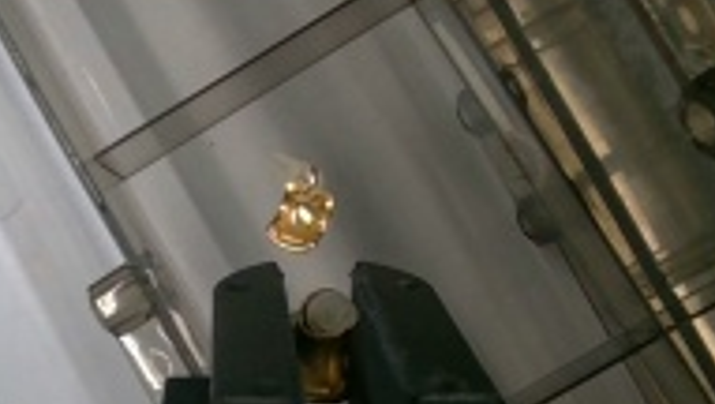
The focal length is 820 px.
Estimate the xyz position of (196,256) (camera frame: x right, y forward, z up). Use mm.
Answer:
(-37, 181, -12)

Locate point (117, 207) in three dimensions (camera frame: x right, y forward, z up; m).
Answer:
(-0.055, 0.181, -0.001)

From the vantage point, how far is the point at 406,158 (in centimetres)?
18.8

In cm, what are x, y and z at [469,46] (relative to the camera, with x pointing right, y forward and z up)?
(2.4, 19.3, 3.5)

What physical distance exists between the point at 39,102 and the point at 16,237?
32mm

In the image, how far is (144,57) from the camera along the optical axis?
188 mm

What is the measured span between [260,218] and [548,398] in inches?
2.93

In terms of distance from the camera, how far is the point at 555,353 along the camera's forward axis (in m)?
0.18

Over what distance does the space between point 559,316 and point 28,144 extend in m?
0.13

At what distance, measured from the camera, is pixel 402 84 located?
7.55 inches

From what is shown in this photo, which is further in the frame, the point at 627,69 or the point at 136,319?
the point at 627,69

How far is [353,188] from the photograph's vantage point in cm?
18.6

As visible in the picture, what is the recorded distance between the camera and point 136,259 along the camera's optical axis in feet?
0.59

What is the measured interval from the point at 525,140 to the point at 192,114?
7.5cm

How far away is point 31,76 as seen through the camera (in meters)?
0.18

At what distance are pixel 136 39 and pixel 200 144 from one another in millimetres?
30

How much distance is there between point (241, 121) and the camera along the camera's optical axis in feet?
0.61

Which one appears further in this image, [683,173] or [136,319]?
[683,173]

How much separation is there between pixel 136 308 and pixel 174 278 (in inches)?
1.92

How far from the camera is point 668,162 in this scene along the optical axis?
19.1 centimetres
